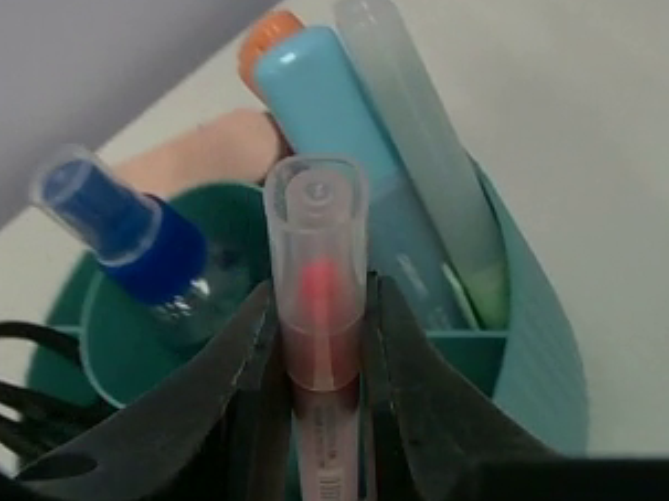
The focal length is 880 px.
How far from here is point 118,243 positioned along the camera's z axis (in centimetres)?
19.8

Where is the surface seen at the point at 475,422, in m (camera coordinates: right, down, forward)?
(0.014, 0.017, 0.087)

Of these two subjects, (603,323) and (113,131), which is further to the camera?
(113,131)

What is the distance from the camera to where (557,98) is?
1.097 feet

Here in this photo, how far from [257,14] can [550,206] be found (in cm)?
23.3

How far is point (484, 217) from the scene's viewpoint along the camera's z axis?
0.673 ft

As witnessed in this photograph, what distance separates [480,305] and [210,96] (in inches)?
10.63

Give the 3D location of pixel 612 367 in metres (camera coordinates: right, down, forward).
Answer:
(0.087, 0.036, 0.272)

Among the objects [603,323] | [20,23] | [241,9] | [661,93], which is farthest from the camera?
[241,9]

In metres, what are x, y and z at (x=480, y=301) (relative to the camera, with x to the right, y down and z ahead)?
(0.034, 0.012, 0.207)

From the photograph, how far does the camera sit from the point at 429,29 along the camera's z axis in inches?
15.30

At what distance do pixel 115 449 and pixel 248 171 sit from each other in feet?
0.483

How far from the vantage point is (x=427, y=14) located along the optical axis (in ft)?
1.294

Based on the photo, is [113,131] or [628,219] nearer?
[628,219]

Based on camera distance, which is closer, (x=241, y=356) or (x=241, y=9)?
(x=241, y=356)

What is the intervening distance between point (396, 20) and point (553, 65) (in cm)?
17.2

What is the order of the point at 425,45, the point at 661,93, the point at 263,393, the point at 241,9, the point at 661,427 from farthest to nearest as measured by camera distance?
the point at 241,9 > the point at 425,45 > the point at 661,93 > the point at 661,427 > the point at 263,393

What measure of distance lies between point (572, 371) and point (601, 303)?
2.51 inches

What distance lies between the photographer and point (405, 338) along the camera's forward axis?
0.114m

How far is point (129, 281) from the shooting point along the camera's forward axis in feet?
0.678

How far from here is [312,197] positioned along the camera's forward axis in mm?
118

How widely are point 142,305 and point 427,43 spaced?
0.217 metres

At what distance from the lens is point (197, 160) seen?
0.229 metres
